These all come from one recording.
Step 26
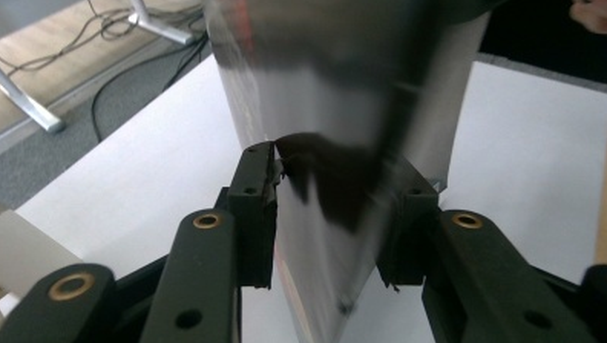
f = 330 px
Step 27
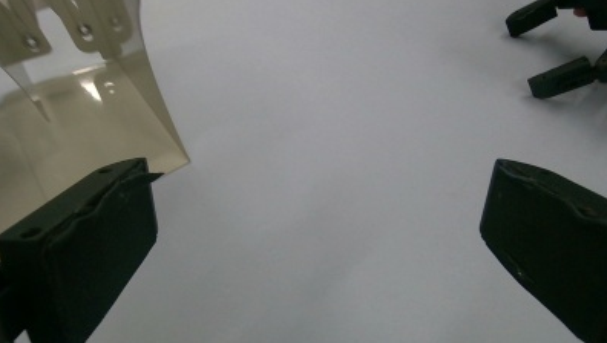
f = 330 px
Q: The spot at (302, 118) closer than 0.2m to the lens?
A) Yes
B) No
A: B
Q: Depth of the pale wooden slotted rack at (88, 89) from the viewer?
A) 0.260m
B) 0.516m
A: A
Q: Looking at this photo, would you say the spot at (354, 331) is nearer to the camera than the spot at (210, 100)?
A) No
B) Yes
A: B
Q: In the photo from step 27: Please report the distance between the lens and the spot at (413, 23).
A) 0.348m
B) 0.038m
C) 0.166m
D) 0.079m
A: A
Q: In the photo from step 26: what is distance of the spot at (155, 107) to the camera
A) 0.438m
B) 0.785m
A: A
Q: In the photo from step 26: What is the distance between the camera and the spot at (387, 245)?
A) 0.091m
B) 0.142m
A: A
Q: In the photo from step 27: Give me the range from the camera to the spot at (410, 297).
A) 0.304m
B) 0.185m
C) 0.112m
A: B
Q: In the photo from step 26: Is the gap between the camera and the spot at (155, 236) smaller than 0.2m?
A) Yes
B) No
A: B
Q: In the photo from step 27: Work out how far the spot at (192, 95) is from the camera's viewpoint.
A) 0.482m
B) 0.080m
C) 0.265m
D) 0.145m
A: C
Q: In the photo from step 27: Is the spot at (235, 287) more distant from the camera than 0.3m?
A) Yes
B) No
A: B
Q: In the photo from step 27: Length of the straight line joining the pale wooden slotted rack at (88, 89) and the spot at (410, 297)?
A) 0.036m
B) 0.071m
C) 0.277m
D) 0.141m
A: C
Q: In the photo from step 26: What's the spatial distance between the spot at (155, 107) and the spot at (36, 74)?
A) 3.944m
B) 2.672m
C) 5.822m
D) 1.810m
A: D
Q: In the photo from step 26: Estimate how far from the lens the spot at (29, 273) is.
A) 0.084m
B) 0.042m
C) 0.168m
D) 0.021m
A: C
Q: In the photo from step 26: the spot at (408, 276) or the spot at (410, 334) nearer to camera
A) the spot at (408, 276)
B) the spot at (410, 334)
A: A
